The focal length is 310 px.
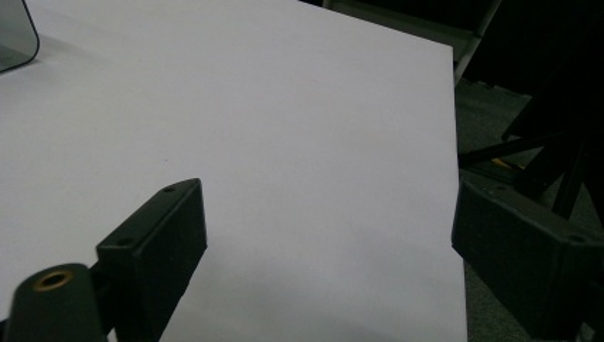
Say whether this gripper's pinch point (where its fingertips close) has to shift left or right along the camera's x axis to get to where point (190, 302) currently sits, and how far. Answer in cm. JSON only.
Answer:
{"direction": "left", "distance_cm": 4.9}

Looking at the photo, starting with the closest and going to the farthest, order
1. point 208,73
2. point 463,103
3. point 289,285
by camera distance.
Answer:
point 289,285
point 208,73
point 463,103

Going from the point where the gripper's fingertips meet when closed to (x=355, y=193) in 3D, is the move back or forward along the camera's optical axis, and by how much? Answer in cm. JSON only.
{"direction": "forward", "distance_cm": 5.6}

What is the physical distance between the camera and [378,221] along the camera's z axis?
0.157 metres

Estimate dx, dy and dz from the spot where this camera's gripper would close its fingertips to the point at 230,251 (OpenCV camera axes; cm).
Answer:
(-3.9, 2.7, 1.8)

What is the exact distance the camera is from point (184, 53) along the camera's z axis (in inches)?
9.95

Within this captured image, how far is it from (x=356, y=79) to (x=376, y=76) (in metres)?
0.025

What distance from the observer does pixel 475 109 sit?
178.3 cm

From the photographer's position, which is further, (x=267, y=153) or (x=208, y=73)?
(x=208, y=73)

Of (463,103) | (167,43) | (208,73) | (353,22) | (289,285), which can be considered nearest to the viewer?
(289,285)

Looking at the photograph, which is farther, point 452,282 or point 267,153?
point 267,153

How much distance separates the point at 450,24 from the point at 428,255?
5.672 feet

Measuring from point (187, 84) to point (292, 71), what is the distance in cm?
8.8

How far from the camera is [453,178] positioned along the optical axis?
19.3 cm

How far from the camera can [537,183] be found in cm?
120.8

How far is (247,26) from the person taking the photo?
12.59 inches

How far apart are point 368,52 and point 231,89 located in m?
0.171

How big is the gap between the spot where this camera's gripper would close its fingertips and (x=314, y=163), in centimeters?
7.0

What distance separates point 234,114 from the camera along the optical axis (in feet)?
0.664

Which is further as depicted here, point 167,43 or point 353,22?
point 353,22

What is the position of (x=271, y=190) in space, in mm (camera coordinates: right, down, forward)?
(-16, 10, 160)

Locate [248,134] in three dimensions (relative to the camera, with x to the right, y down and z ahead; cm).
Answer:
(-3.2, -2.2, 19.0)

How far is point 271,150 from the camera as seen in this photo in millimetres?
182

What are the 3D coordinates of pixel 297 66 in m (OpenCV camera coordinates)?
(-0.004, -0.092, 0.272)

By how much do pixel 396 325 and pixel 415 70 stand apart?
0.264m

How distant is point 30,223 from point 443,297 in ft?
0.568

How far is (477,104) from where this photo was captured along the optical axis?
72.26 inches
